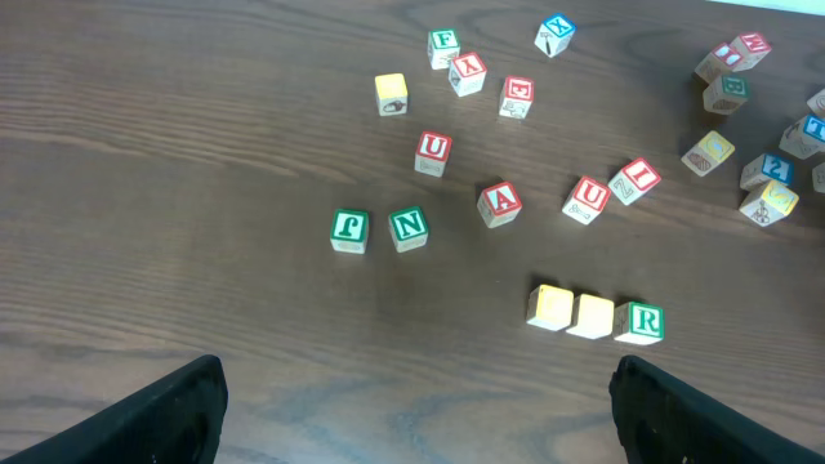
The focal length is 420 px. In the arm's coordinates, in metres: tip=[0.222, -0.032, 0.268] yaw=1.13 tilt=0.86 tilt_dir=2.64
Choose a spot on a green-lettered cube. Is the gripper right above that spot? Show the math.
Green-lettered cube: pixel (351, 221)
Spot straight below the gripper: (389, 402)
Error right in the picture ≈ -0.040 m
Error up in the picture ≈ 0.151 m
Picture right, in the arm's axes = (cos(yaw), sin(yaw)) = (cos(1.13), sin(1.13)) = (0.427, 0.904)
Picture up, in the arm's axes = (-sin(yaw), cos(yaw)) = (-0.904, 0.427)
Move = error right × picture right + error up × picture up = -0.040 × (0.427, 0.904) + 0.151 × (-0.904, 0.427) = (-0.154, 0.028) m
New position = tip + move = (0.222, -0.032) + (-0.154, 0.028) = (0.068, -0.004) m
Distance to move = √((-0.154)² + 0.028²) = 0.157 m
Lined up (within 0.02 m)? 0.157 ≥ 0.02, so no
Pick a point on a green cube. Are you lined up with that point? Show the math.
Green cube: pixel (640, 317)
Spot straight below the gripper: (389, 402)
Error right in the picture ≈ 0.212 m
Error up in the picture ≈ 0.069 m
Picture right, in the arm's axes = (cos(yaw), sin(yaw)) = (cos(1.13), sin(1.13)) = (0.427, 0.904)
Picture up, in the arm's axes = (-sin(yaw), cos(yaw)) = (-0.904, 0.427)
Move = error right × picture right + error up × picture up = 0.212 × (0.427, 0.904) + 0.069 × (-0.904, 0.427) = (0.028, 0.221) m
New position = tip + move = (0.222, -0.032) + (0.028, 0.221) = (0.250, 0.189) m
Distance to move = √(0.028² + 0.221²) = 0.223 m
Lined up (within 0.02 m)? 0.223 ≥ 0.02, so no
